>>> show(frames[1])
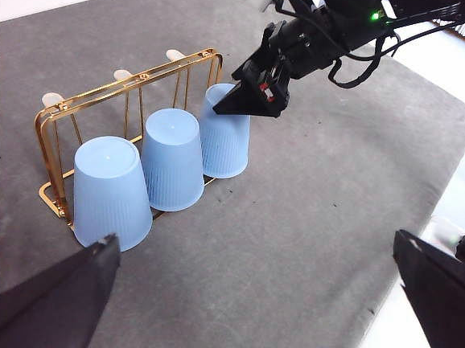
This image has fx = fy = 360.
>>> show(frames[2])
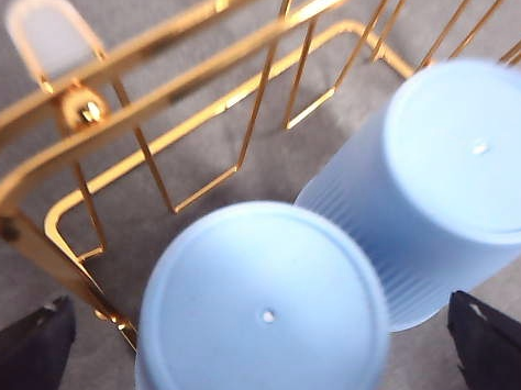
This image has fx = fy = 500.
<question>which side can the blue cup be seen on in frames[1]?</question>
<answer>left</answer>
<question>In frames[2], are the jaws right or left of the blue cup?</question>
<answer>left</answer>
